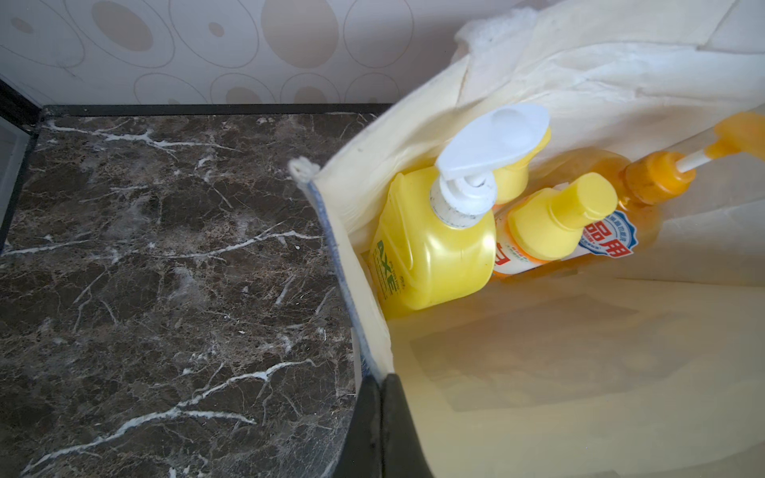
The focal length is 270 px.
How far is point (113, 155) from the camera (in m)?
0.39
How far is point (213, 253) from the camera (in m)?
0.36
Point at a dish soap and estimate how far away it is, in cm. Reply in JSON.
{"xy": [431, 249], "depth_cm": 16.6}
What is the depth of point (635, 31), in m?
0.14
